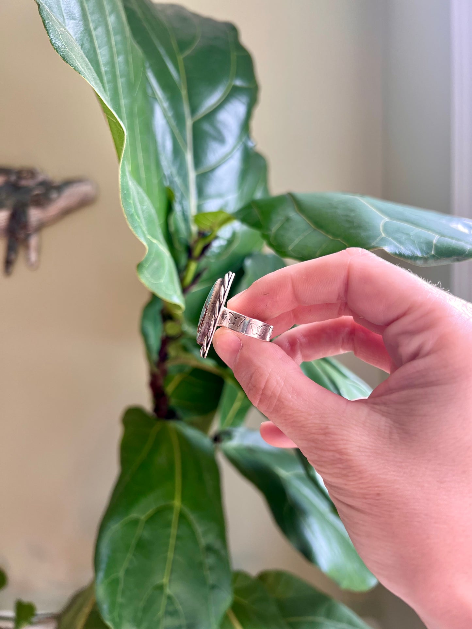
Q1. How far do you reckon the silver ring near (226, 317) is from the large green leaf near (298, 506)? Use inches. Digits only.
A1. 6.2

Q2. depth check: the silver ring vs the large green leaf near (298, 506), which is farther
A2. large green leaf

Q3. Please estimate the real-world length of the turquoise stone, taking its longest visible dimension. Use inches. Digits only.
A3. 0.9

